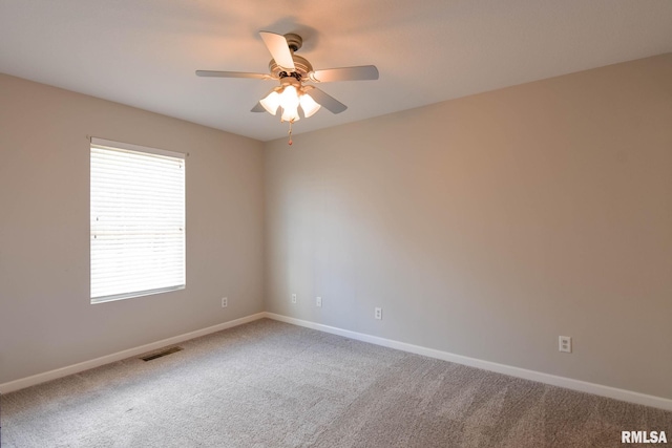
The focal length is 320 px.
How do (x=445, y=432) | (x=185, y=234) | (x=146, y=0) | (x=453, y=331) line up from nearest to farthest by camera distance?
(x=146, y=0) < (x=445, y=432) < (x=453, y=331) < (x=185, y=234)

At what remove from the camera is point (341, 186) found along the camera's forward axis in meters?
3.86

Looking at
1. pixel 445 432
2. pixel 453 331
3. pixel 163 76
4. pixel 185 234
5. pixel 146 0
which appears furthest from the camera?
pixel 185 234

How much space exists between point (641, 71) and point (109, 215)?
15.0 feet

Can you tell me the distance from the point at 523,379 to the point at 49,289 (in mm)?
4082

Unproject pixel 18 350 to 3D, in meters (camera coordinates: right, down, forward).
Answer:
(-2.53, 1.01, 2.56)

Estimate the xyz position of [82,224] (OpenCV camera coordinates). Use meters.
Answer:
(-2.29, 0.00, 2.91)

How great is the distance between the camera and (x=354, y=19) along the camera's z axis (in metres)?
1.90

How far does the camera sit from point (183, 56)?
229cm

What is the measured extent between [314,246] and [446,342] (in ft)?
6.17

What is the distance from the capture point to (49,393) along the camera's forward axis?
8.17 ft

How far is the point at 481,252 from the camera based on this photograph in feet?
9.72

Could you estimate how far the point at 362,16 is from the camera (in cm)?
187

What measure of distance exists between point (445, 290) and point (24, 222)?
3.69 metres

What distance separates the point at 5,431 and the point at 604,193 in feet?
14.5

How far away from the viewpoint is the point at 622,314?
2.39 metres

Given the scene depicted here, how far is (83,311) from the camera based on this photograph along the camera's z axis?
115 inches

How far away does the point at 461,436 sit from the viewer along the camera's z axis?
2012 millimetres

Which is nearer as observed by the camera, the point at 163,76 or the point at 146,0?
the point at 146,0

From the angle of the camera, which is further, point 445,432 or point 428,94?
point 428,94

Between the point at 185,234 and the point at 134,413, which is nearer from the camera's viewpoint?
the point at 134,413

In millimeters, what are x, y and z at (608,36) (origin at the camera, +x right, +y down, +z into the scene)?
(1743, -1203, 2061)

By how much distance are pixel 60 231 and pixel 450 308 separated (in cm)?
359
